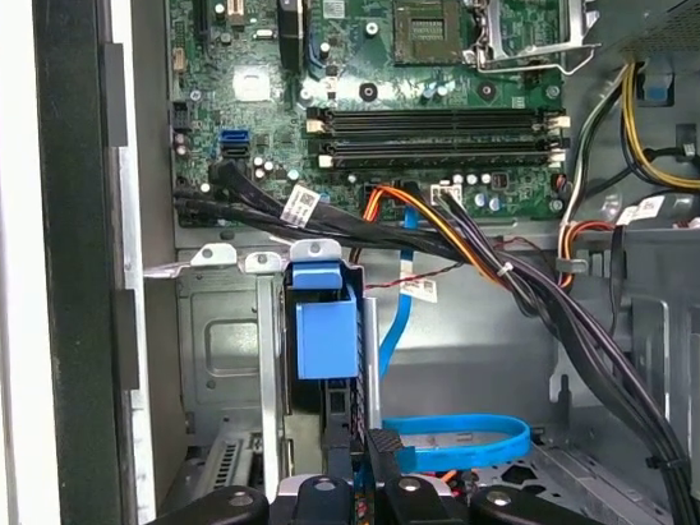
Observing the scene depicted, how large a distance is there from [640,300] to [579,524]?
0.650 ft

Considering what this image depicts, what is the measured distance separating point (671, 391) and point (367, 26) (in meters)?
0.259

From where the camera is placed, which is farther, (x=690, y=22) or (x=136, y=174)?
(x=690, y=22)

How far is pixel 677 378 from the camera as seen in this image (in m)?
0.242

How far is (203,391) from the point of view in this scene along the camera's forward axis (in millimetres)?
323

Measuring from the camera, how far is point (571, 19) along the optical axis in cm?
30.6

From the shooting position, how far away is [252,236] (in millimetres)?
320

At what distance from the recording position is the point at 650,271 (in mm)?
258

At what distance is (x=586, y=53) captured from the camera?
309 millimetres

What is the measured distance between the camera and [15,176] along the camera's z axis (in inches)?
12.22

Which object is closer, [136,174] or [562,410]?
[136,174]

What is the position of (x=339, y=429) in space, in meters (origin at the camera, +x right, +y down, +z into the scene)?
(-0.004, 0.058, 0.176)

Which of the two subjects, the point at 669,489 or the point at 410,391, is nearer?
the point at 669,489

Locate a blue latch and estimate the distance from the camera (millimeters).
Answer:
(325,335), 174 millimeters

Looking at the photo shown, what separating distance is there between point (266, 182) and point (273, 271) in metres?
0.149

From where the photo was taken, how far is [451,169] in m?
0.317

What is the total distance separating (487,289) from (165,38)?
0.259 meters

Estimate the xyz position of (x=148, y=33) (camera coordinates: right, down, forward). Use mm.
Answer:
(-104, -118, 255)
